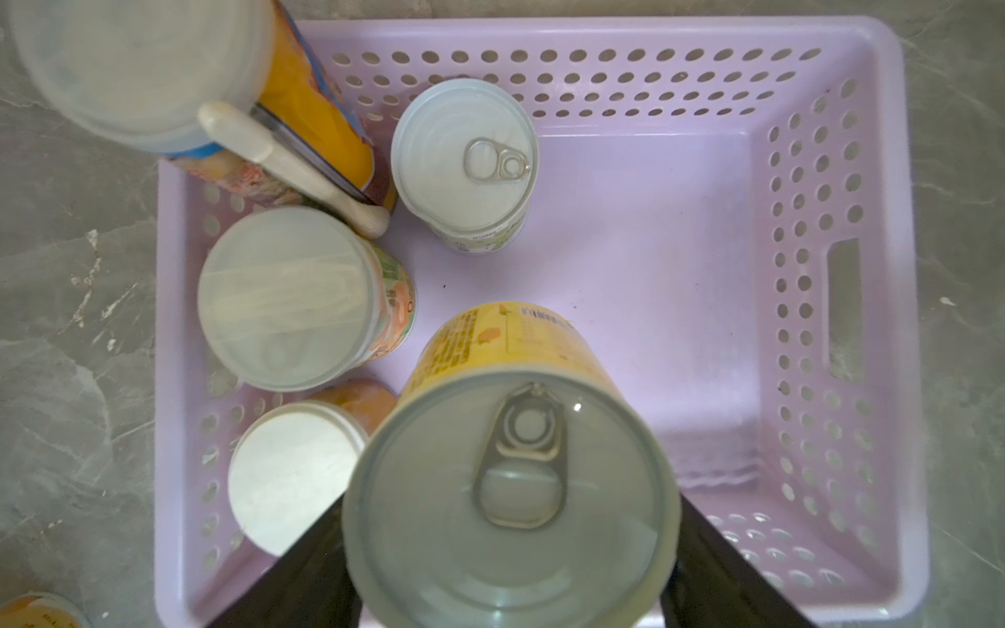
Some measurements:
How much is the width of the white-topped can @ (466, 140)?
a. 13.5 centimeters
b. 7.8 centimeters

b

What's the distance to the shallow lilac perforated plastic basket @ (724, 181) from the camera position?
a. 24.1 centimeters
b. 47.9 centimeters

a

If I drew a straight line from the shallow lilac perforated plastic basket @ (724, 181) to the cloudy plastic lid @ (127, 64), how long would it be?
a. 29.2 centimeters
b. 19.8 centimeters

a

